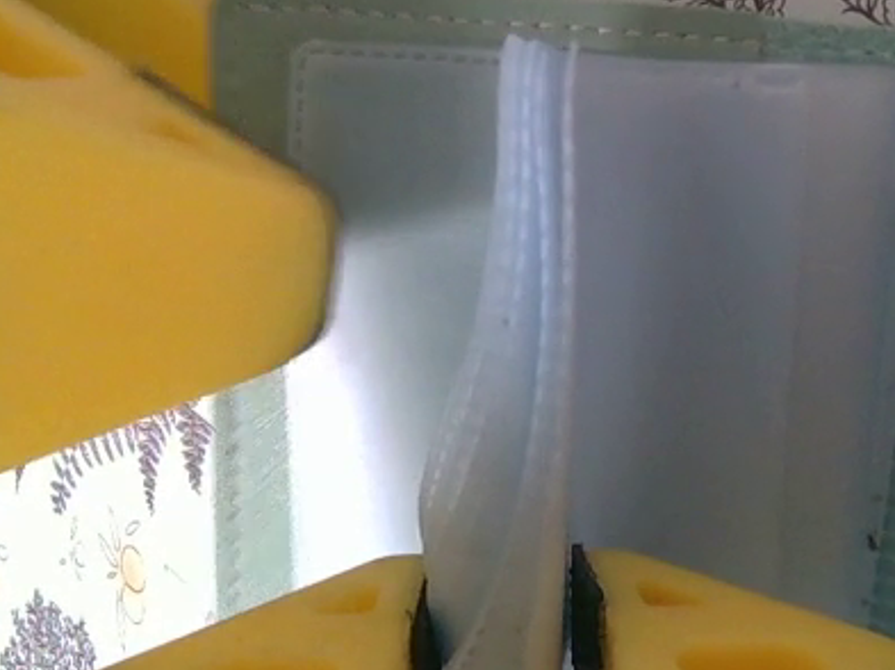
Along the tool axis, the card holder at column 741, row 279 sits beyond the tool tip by 2.3 cm.
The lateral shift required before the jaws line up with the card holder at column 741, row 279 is 2.8 cm to the right.
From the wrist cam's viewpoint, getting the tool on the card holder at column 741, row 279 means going up.
